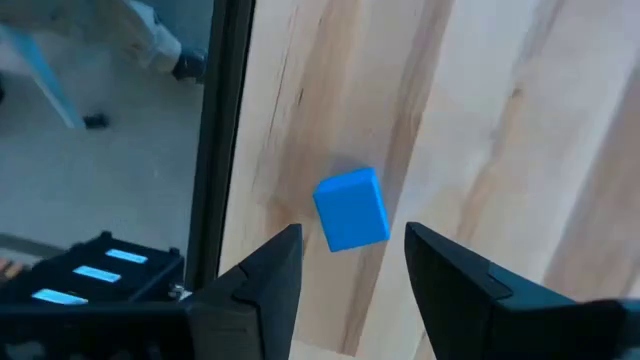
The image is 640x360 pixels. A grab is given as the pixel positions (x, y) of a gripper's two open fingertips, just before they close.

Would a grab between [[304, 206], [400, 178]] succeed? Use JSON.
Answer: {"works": true}

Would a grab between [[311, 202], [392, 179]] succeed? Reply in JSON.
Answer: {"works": true}

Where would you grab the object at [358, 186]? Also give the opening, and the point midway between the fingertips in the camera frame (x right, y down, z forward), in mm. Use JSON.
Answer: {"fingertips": [[307, 212], [402, 189]], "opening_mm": 54, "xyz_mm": [15, 11, 176]}

